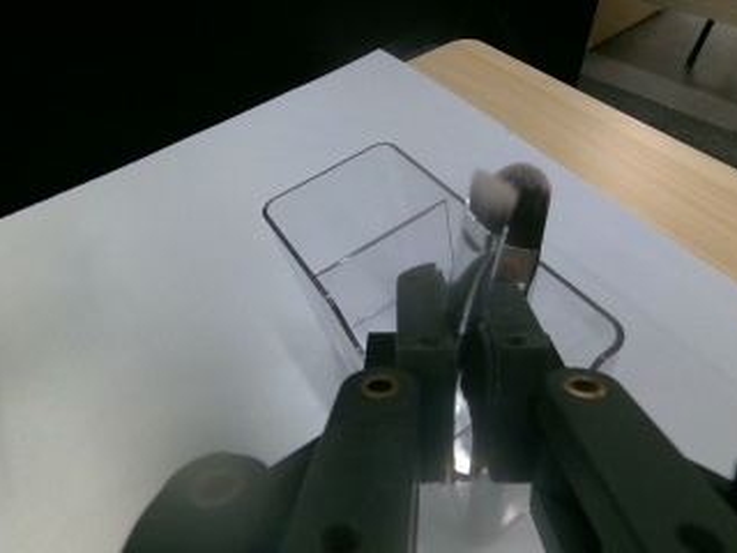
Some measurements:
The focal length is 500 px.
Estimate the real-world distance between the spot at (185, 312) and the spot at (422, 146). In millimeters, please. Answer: approx. 198 mm
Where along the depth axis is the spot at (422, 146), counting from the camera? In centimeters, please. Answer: approx. 36.6 cm
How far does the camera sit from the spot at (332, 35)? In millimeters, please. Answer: approx. 850 mm
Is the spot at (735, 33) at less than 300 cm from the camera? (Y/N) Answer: Y
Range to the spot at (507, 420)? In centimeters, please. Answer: approx. 7.7 cm
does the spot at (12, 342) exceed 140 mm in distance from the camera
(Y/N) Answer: Y
